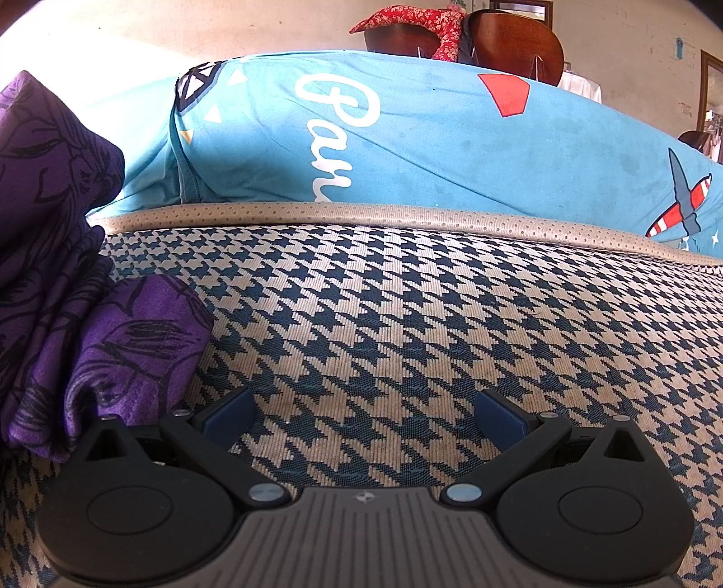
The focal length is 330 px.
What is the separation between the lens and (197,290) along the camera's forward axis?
205 mm

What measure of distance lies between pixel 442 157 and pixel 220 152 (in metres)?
0.22

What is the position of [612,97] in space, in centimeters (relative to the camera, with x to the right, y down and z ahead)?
(244.6, -211.9, 209.2)

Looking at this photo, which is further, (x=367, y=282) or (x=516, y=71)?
(x=516, y=71)

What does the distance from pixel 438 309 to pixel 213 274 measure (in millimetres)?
153

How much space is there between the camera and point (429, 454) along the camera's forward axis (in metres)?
0.13

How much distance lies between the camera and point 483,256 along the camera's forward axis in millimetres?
250

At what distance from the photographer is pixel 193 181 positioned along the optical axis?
0.964ft

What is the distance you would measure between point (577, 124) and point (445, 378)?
328mm

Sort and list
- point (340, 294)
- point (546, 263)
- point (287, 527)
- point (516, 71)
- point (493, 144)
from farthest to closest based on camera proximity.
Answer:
point (516, 71) > point (493, 144) > point (546, 263) > point (340, 294) > point (287, 527)

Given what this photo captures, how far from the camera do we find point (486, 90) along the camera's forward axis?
267 millimetres

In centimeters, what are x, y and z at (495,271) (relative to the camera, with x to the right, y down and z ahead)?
(9.7, -3.1, 23.4)

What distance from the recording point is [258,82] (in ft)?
0.87

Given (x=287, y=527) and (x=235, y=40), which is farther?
(x=235, y=40)

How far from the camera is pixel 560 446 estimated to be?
0.07 m

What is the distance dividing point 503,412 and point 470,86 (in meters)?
0.31

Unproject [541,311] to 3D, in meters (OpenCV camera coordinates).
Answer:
(0.116, -0.002, 0.199)

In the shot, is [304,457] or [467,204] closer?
[304,457]

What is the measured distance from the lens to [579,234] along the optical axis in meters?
0.29

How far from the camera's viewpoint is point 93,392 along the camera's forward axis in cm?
9.7

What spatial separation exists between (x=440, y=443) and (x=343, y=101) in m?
0.29

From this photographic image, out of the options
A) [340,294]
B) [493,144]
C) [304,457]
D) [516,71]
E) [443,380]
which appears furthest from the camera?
[516,71]

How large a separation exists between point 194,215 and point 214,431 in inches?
10.27
